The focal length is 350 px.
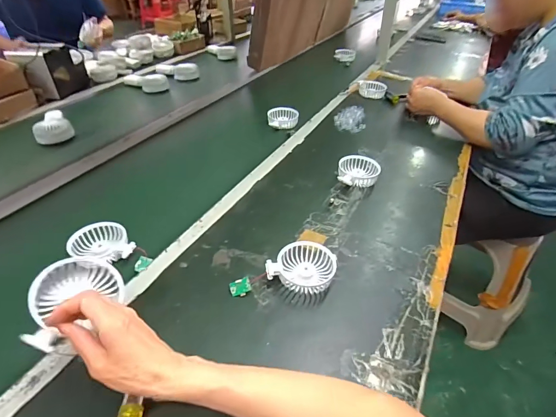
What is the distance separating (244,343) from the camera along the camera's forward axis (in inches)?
18.10

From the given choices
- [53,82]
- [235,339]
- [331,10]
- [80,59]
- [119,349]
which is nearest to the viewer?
[119,349]

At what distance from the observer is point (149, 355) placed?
0.341 metres

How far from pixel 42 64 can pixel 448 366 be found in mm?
1581

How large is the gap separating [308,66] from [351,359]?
1243 mm

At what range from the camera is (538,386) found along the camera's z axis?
43.51 inches

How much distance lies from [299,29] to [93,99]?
2.691 ft

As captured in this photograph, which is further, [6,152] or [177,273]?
[6,152]

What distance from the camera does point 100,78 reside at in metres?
1.268

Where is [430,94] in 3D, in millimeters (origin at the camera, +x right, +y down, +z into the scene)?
(436, -324, 975)

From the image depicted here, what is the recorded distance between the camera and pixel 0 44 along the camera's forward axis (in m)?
1.478

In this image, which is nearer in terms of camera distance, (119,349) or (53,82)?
(119,349)

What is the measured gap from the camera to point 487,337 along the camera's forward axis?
3.753 ft

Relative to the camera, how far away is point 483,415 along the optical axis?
41.45 inches

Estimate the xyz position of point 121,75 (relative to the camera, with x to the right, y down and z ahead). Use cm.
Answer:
(-57.2, -48.6, 130.6)

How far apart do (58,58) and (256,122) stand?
2.065 ft

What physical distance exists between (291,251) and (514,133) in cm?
62.7

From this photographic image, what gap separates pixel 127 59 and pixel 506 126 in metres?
1.303

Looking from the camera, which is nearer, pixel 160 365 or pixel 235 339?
pixel 160 365

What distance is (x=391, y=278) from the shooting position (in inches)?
21.91

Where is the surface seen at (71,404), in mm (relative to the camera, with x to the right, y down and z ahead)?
(-228, 216, 396)

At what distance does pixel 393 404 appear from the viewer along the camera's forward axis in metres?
0.311

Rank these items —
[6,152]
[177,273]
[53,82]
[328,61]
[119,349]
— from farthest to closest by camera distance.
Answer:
[328,61] → [53,82] → [6,152] → [177,273] → [119,349]
